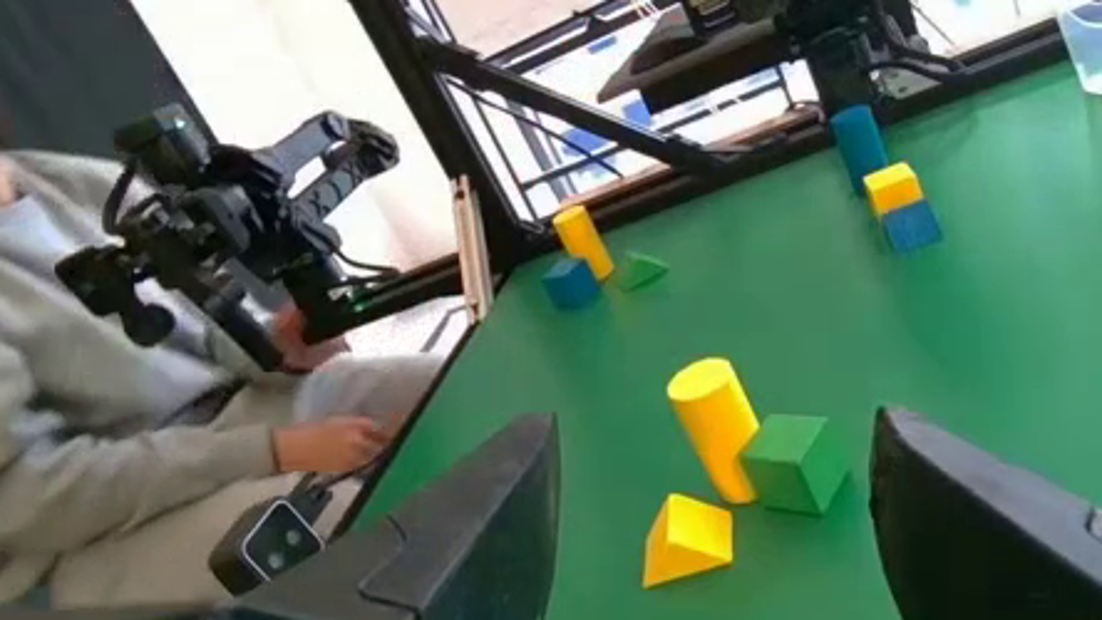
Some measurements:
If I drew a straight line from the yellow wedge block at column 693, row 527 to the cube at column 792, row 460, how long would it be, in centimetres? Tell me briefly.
roughly 5.2 centimetres
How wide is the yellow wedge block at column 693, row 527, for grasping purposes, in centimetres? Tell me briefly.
It measures about 3.6 centimetres.
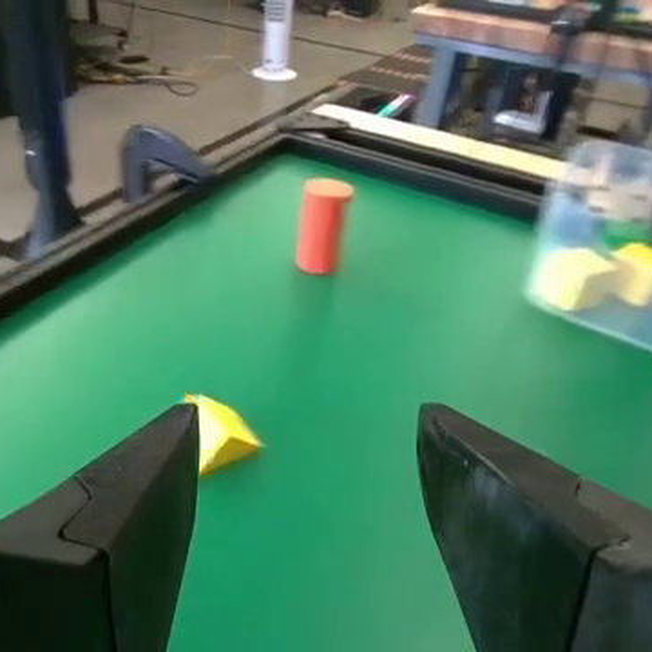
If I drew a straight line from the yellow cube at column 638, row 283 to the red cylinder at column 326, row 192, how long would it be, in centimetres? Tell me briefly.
roughly 19.9 centimetres
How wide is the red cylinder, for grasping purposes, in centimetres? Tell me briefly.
It measures about 3.0 centimetres.
